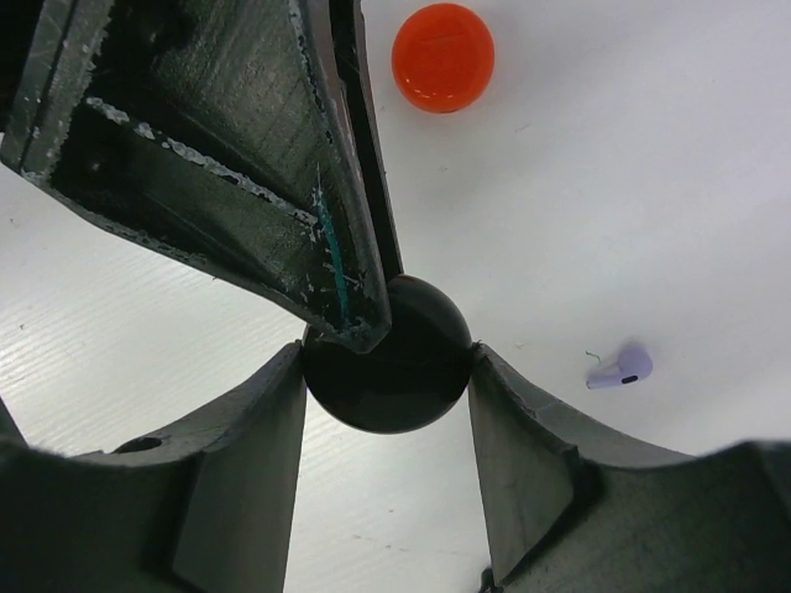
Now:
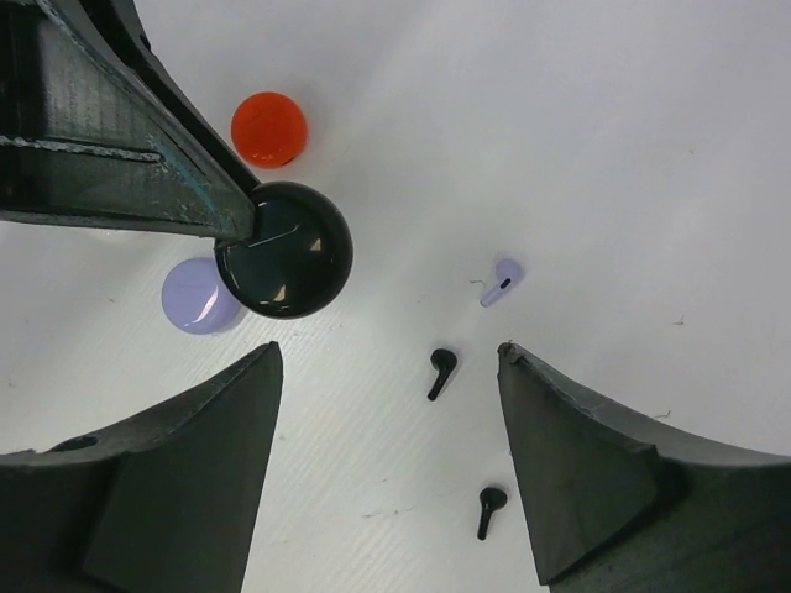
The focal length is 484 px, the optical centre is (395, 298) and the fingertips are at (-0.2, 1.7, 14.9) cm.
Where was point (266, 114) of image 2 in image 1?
[452, 38]
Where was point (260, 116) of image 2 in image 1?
[443, 38]
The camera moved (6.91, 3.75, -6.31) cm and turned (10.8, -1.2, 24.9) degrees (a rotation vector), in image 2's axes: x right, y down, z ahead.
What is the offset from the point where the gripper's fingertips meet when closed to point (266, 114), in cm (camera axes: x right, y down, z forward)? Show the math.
In image 1: (452, 38)
Lens distortion: small
Corrected for the turn = (452, 38) rotated by (-10.8, 1.2, -24.9) degrees = (370, 142)
Disparity in x = 370 - 266 = 104 px
Pixels from centre = 370 - 395 = -25 px
Depth = (focal length * move right - pixels from centre * move ahead) / disparity = (484 * 6.91 - (-25) * (-6.31)) / 104 = (3344.44 - 157.75) / 104 = 3186.69 / 104 = 30.6 cm
Right of the camera = (x - centre x) * depth / focal length = (266 - 395) * 30.6 / 484 = -8.2 cm
Down from the camera = (y - centre y) * depth / focal length = (114 - 298) * 30.6 / 484 = -11.6 cm
Offset = (right, down, depth) - fingertips = (-8.2, -11.6, 30.6) - (-0.2, 1.7, 14.9) = (-8.0, -13.3, 15.7) cm
Between the fingers? no
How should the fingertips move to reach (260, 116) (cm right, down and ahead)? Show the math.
In image 1: (443, 38)
Lens distortion: small
Corrected for the turn = (443, 38) rotated by (-10.8, 1.2, -24.9) degrees = (362, 145)
Disparity in x = 362 - 260 = 102 px
Pixels from centre = 362 - 395 = -33 px
Depth = (focal length * move right - pixels from centre * move ahead) / disparity = (484 * 6.91 - (-33) * (-6.31)) / 102 = (3344.44 - 208.23) / 102 = 3136.21 / 102 = 30.7 cm
Right of the camera = (x - centre x) * depth / focal length = (260 - 395) * 30.7 / 484 = -8.6 cm
Down from the camera = (y - centre y) * depth / focal length = (116 - 298) * 30.7 / 484 = -11.5 cm
Offset = (right, down, depth) - fingertips = (-8.6, -11.5, 30.7) - (-0.2, 1.7, 14.9) = (-8.4, -13.2, 15.8) cm
Between the fingers? no
